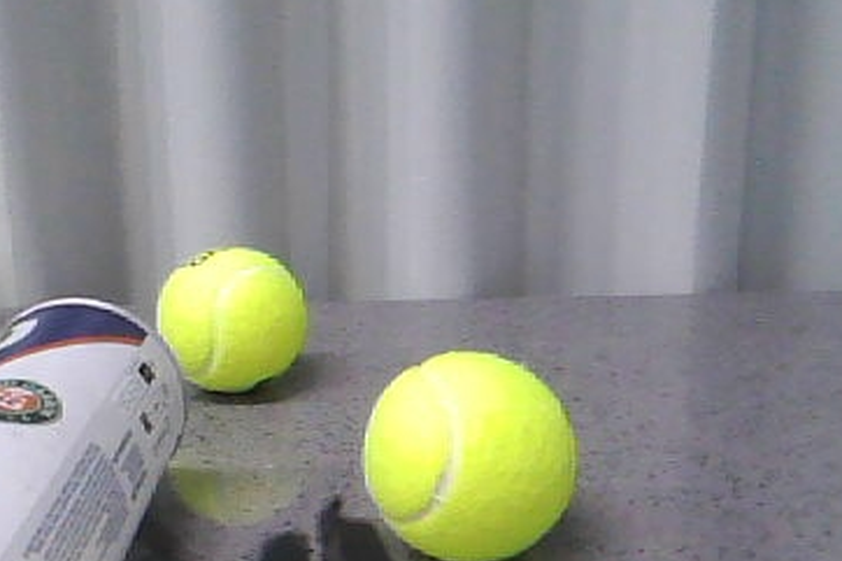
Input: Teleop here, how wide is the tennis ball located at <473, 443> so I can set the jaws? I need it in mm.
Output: 64
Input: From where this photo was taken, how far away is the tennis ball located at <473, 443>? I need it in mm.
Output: 333
